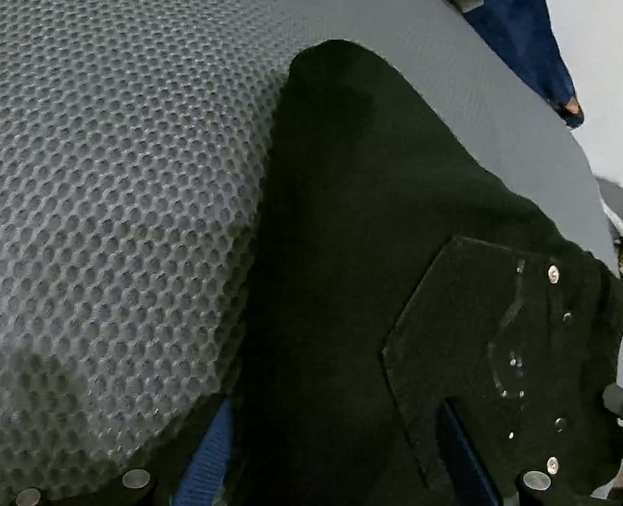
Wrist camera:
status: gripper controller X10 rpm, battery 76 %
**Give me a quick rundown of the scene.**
A dark folded garment with a studded pocket lies on a grey, dimpled surface. Some dark blue fabric sits near the top right corner, with a pale area beyond it. Parts of the gripper, with blue pads, show along the bottom edge.

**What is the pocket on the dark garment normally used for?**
It's for carrying small items such as a phone or wallet.

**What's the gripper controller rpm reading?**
X10 rpm

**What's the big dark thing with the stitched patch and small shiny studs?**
It looks like a folded pair of black pants with a back pocket showing.

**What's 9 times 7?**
63

**I want to know how far the folded black denim pants at x=395, y=282 is from the camera. Use centimeters.**
13.6

